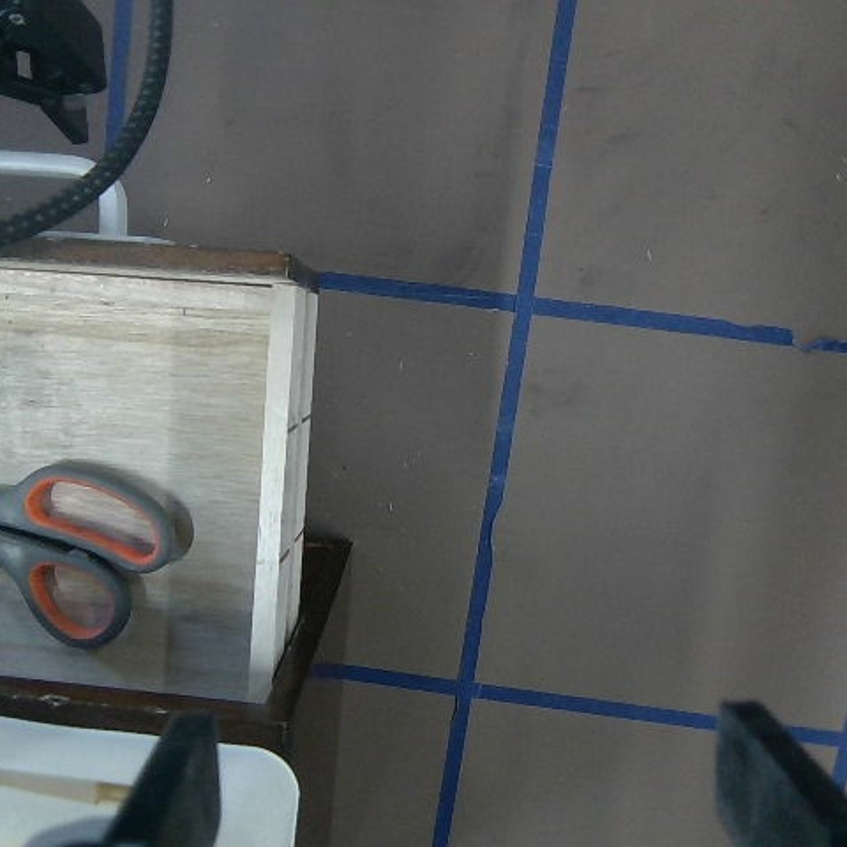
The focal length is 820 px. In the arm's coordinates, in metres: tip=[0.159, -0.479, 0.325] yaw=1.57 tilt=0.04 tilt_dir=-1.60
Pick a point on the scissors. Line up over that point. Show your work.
Scissors: pixel (73, 528)
Where the gripper would land: (449, 465)
Offset right in the picture ≈ -0.169 m
Offset up in the picture ≈ -0.005 m
Picture right, in the arm's axes = (cos(yaw), sin(yaw)) = (cos(1.57), sin(1.57)) = (0.001, 1.000)
Picture up, in the arm's axes = (-sin(yaw), cos(yaw)) = (-1.000, 0.001)
Move = offset right · picture right + offset up · picture up = -0.169 · (0.001, 1.000) + (-0.005) · (-1.000, 0.001) = (0.005, -0.169) m
Goal = tip + move = (0.159, -0.479) + (0.005, -0.169) = (0.164, -0.648) m
Length of the move = √(0.005² + (-0.169)²) = 0.169 m
Lined up already (within 0.02 m)? 0.169 ≥ 0.02, so no
